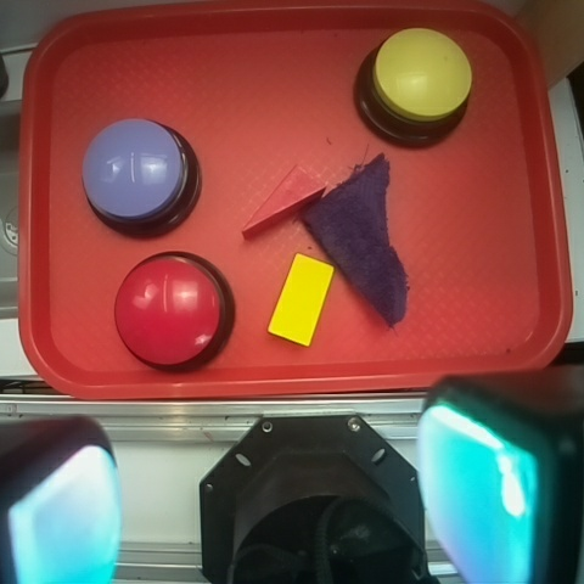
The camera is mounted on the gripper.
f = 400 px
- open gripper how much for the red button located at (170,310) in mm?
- Approximately 74 mm.
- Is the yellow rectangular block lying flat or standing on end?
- Lying flat
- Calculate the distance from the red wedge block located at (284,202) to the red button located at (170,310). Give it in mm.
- roughly 106 mm
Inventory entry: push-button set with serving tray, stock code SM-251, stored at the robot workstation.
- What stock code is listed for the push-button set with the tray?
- The listed stock code is SM-251.
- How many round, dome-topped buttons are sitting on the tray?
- There are three dome-topped buttons on the tray.
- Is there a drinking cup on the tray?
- No, there isn't.
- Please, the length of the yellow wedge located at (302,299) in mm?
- Probably 63 mm.
